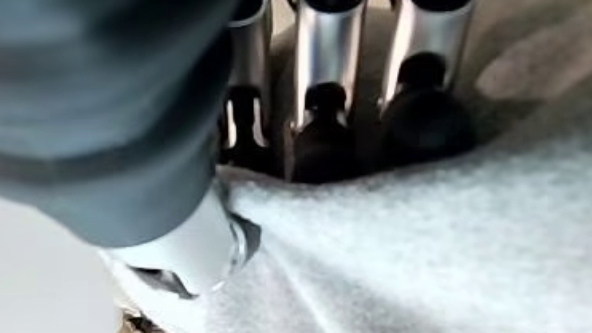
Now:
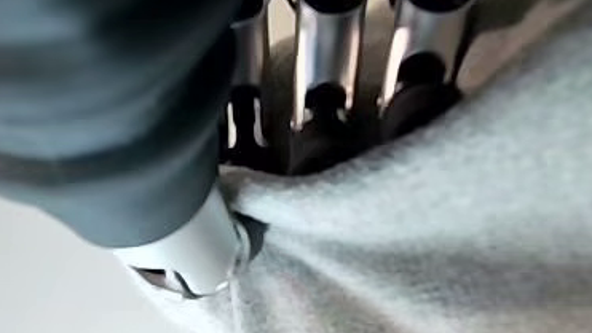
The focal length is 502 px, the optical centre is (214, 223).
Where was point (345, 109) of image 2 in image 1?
moved
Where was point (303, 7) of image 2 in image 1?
on the gripper
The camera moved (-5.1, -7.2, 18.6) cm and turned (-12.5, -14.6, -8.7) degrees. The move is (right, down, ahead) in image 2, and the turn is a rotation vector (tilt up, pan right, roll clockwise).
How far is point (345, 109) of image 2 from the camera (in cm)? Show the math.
In image 1: it moved, so can't triangulate
Depth ~ 11.3 cm
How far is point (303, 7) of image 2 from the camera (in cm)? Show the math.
In image 1: it moves with the camera, so can't triangulate
Depth ~ 9.9 cm
